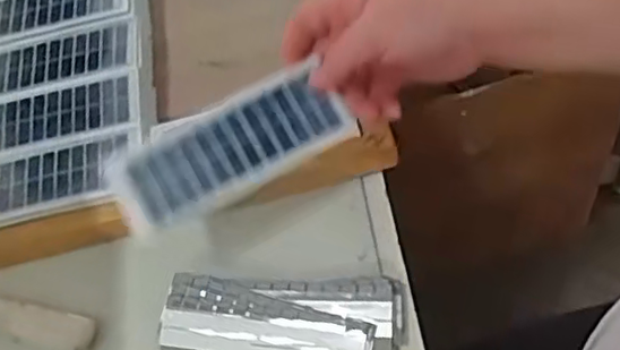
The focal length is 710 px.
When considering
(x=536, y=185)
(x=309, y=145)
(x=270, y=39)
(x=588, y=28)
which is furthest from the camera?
(x=536, y=185)

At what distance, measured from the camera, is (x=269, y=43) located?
550 millimetres

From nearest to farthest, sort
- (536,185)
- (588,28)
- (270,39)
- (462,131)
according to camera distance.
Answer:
(588,28) < (270,39) < (462,131) < (536,185)

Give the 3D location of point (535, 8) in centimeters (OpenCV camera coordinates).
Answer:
(12.2, -9.0, 37.8)

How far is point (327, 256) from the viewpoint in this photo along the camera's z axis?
0.464 meters

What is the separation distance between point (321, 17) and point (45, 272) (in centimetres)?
25.5

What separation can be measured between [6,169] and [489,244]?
0.690 meters

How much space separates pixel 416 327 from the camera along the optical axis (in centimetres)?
42.9

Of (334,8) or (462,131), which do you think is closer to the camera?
(334,8)

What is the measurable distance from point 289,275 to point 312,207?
0.051 meters

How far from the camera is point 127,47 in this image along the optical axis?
53.1 centimetres

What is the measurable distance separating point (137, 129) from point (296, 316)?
0.577 ft

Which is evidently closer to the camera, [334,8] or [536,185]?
[334,8]

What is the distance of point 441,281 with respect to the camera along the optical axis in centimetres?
97.7

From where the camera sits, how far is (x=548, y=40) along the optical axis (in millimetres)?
392

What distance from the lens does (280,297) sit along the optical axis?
1.418 feet

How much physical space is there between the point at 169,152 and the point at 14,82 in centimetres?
19.3

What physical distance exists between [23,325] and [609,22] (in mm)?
404

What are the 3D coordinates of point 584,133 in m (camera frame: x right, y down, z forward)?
(0.370, -0.056, 0.945)

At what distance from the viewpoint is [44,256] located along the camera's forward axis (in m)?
0.493

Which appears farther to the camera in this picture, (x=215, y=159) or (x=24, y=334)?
(x=24, y=334)

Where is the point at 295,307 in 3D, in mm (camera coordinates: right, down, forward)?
(-8, 80, 427)

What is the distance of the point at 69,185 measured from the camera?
485mm
